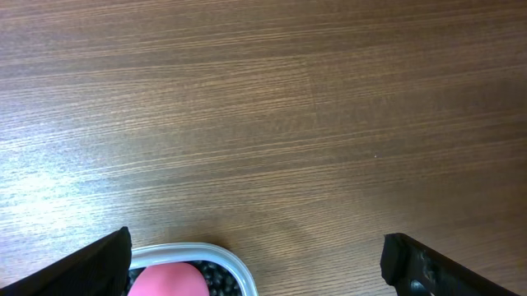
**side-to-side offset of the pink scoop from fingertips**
left: 2.7 in

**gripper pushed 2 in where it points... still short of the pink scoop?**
yep

